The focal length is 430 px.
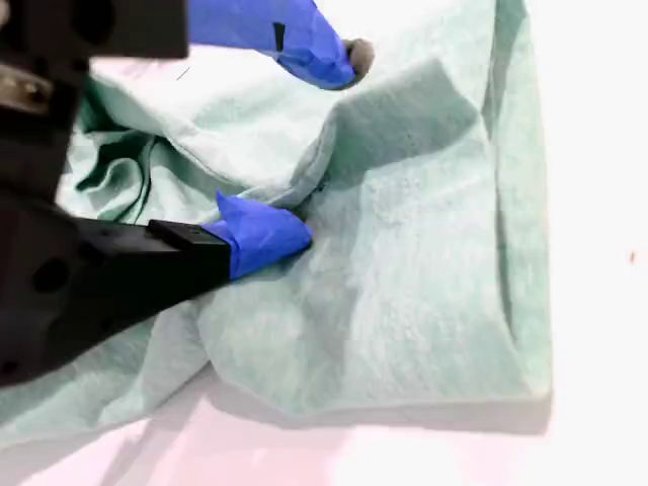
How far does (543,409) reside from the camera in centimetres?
10.7
